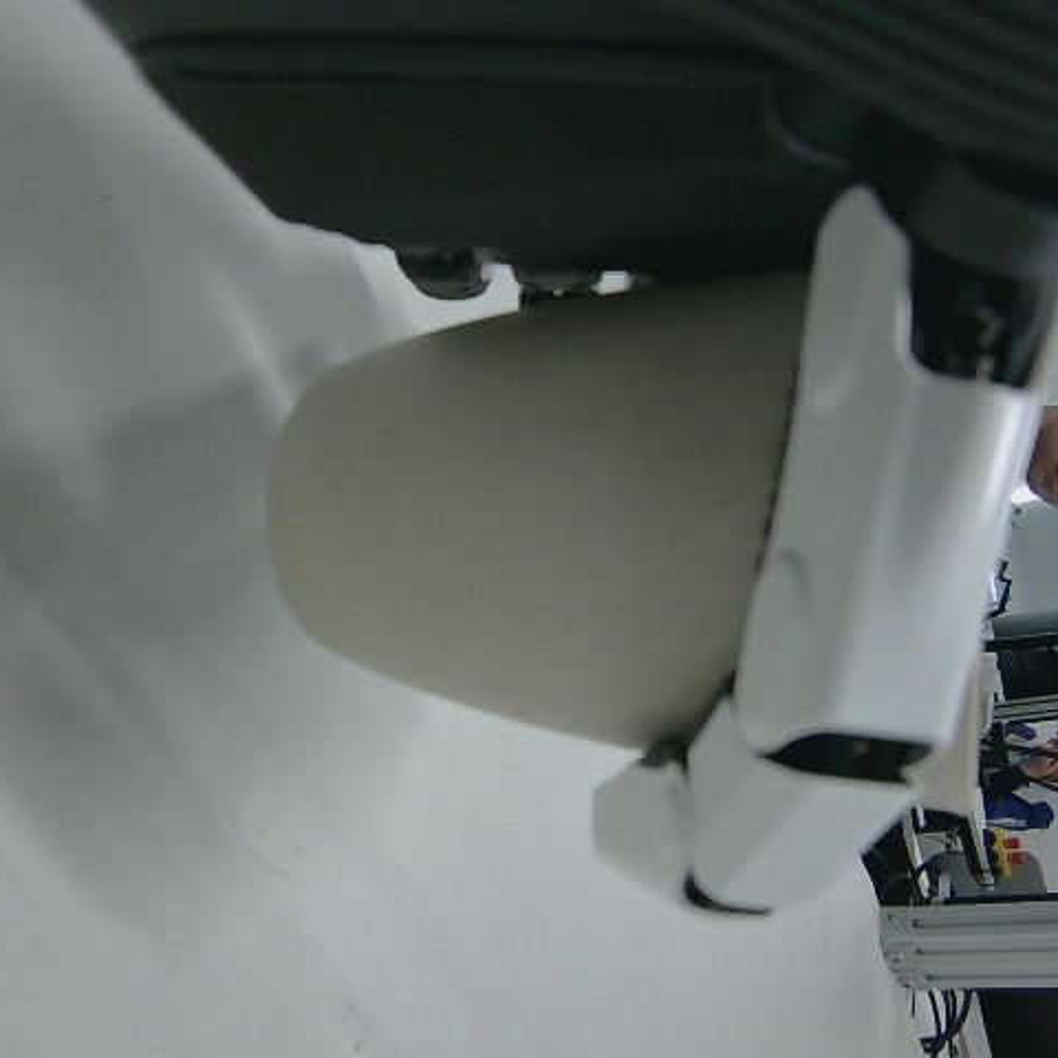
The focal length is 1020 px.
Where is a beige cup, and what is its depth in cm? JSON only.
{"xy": [532, 530], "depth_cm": 11.5}
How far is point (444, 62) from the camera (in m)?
0.07
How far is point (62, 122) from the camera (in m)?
0.19
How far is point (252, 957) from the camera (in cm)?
19.5
